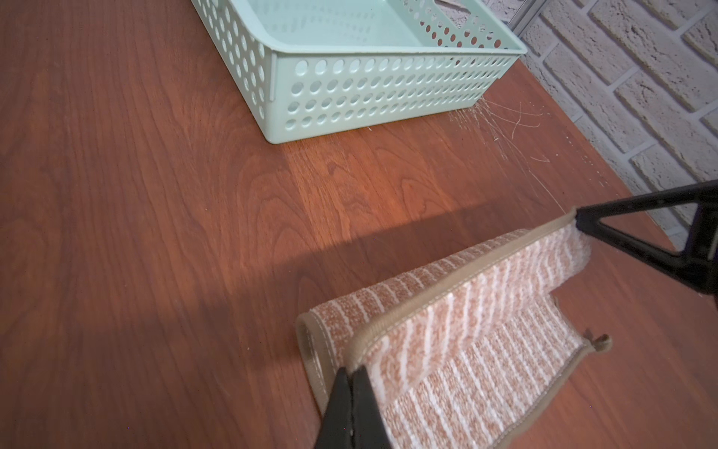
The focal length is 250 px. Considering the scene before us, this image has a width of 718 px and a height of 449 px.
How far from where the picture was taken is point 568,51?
543mm

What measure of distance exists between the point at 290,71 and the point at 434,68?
138 mm

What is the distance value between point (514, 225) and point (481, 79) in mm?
161

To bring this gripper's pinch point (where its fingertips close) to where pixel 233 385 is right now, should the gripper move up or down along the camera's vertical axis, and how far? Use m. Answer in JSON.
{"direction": "down", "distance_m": 0.028}

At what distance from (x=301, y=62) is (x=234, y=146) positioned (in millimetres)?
86

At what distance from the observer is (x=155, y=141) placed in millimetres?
180

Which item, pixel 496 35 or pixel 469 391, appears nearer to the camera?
pixel 469 391

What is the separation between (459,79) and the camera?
26.4cm

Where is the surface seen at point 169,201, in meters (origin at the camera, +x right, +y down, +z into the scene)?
(-0.121, -0.018, 0.166)

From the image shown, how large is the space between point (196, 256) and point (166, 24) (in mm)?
219

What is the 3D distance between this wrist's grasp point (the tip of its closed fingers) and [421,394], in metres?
0.092

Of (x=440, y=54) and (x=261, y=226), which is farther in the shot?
(x=440, y=54)

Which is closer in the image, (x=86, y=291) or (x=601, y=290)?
(x=86, y=291)

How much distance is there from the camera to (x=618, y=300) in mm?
282

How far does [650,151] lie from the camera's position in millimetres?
470

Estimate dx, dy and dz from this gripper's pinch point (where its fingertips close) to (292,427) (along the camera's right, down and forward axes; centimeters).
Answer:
(-3.3, 5.0, 4.1)

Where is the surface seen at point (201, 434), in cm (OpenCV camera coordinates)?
(-7.6, 9.4, 12.4)

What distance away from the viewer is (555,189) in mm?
338

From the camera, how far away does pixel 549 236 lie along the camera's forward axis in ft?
0.639

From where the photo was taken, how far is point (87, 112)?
17.3cm

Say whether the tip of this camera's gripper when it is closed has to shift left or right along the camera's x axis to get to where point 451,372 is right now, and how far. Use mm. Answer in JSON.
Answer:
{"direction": "right", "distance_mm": 67}

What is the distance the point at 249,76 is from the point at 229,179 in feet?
0.238

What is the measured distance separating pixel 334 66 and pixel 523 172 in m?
0.285

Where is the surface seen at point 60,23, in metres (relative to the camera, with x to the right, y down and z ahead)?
(-0.228, -0.151, 0.196)

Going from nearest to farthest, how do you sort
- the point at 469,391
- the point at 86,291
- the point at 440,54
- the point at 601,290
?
the point at 86,291
the point at 469,391
the point at 440,54
the point at 601,290

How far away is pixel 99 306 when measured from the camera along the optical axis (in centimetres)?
13.1

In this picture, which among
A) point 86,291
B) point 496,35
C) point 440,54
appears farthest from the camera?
point 496,35
